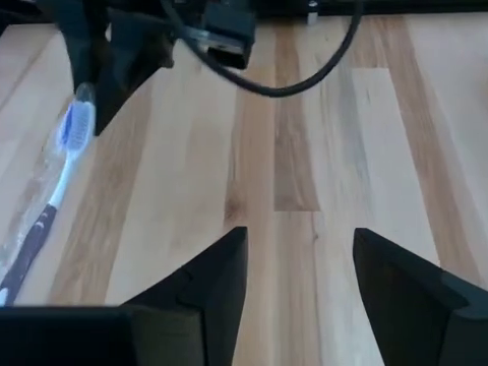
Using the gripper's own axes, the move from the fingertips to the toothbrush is 12.4 centimetres left, 1.6 centimetres up and 9.4 centimetres forward.
